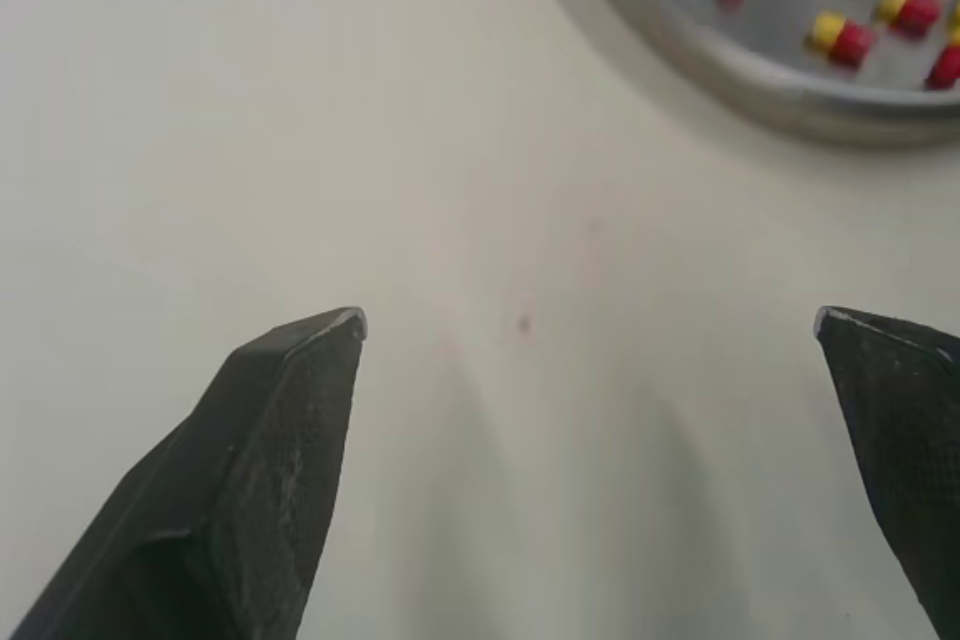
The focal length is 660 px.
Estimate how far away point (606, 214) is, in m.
0.15
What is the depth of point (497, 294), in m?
0.14
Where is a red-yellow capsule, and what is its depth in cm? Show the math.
Pixel: (845, 40)
Endpoints: (814, 28), (867, 51)
Apparent size = √((867 − 814)² + (51 − 28)²) = 58 px
Real size ≈ 1.5 cm
Depth = focal length × real size / apparent size = 660 × 1.5 / 58 = 17.1 cm
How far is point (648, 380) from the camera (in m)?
0.13
